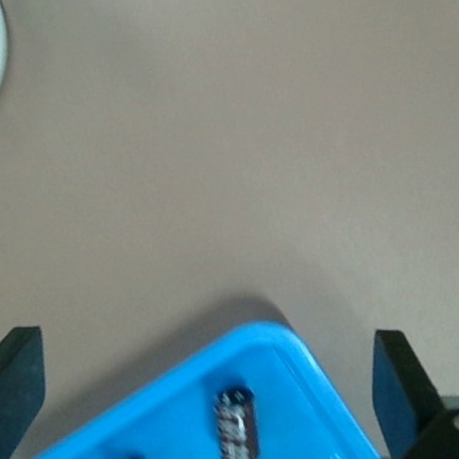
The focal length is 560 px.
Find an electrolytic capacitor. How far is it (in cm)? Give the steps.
Position in the image: (236, 427)
Edge pixels: (218, 429), (257, 425)
Span in pixels = √((257 − 218)² + (429 − 425)²) = 39 px
Actual span ≈ 2.6 cm
Distance = focal length × actual span ÷ span in pixels = 560 × 2.6 ÷ 39 = 37.3 cm
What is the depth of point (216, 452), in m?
0.41
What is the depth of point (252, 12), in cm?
39.8
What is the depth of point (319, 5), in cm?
40.1
